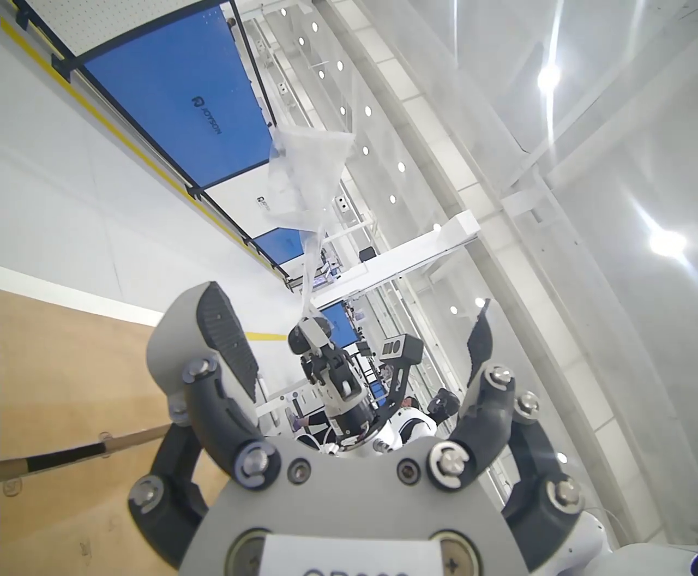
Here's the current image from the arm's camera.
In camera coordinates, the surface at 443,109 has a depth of 827.8 cm.
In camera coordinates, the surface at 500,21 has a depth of 567.4 cm.
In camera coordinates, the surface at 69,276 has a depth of 98.2 cm.
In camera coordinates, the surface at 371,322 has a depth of 1054.3 cm.
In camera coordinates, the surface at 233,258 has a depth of 314.9 cm.
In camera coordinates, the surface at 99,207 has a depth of 130.8 cm.
